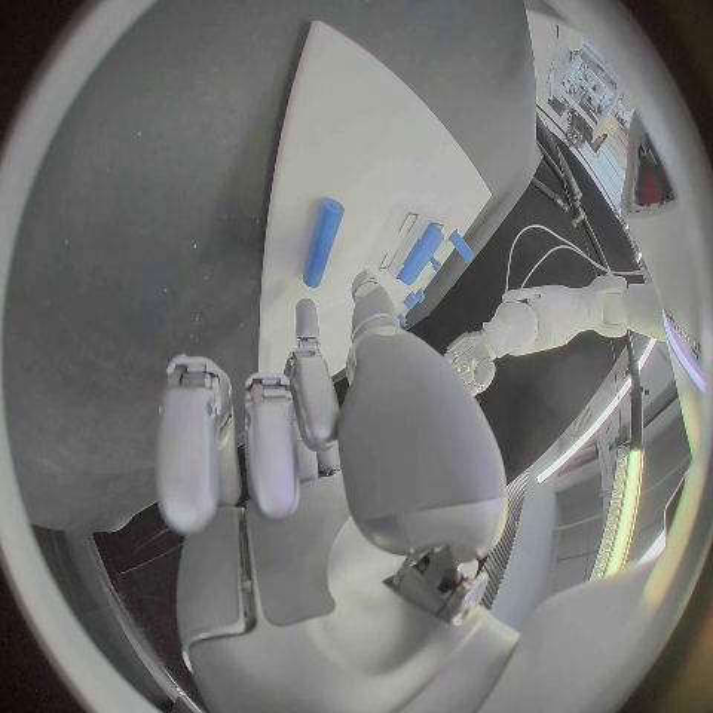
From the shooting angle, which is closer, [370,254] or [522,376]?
[370,254]

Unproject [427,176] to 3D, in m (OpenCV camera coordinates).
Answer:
(0.070, -0.130, 0.145)

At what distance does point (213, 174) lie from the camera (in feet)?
0.202

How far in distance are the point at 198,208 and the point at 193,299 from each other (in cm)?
4.7

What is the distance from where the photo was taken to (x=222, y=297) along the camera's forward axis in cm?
11.3

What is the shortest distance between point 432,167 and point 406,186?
3.4 centimetres

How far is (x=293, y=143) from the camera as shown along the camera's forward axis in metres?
0.072

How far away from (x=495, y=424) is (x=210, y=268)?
50.94 inches

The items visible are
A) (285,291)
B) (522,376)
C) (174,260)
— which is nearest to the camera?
(174,260)

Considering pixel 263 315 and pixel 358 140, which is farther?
pixel 263 315

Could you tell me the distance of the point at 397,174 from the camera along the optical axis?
12.6 cm

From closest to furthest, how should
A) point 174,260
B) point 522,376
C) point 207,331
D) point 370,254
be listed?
point 174,260 < point 207,331 < point 370,254 < point 522,376

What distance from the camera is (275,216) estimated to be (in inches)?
3.79

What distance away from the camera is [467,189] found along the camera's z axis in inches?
8.10

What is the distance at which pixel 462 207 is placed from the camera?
236 millimetres

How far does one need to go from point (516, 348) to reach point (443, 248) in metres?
0.238

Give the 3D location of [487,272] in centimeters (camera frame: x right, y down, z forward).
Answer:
(55.1, -26.4, 65.9)

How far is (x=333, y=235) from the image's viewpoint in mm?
115

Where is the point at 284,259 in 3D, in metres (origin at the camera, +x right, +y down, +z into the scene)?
(-0.043, -0.052, 0.124)

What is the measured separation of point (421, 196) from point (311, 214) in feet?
0.392

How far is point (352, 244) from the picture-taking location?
6.30 inches

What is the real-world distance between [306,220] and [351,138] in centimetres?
4.8
